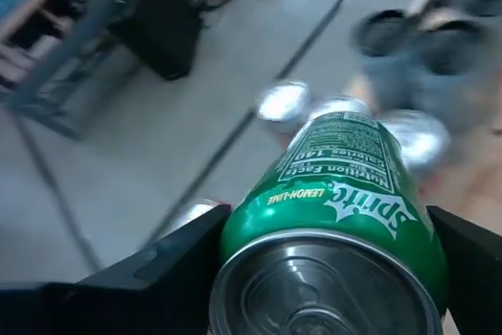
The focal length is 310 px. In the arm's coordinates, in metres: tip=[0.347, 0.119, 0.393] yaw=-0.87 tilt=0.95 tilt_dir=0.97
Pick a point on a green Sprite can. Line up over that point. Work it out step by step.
Green Sprite can: pixel (333, 210)
Spot straight below the gripper: (326, 218)
Error right in the picture ≈ 0.012 m
Error up in the picture ≈ -0.014 m, after correcting for the viewing angle (in raw pixels, the point is above the landing spot)
Picture right, in the arm's axes = (cos(yaw), sin(yaw)) = (cos(-0.87), sin(-0.87)) = (0.645, -0.764)
Picture up, in the arm's axes = (-sin(yaw), cos(yaw)) = (0.764, 0.645)
Move = error right * picture right + error up * picture up = 0.012 * (0.645, -0.764) + (-0.014) * (0.764, 0.645) = (-0.003, -0.018) m
New position = tip + move = (0.347, 0.119) + (-0.003, -0.018) = (0.344, 0.101) m
Length of the move = sqrt((-0.003)^2 + (-0.018)^2) = 0.018 m
Lined up before moving (within 0.02 m)? 0.018 < 0.02, so yes
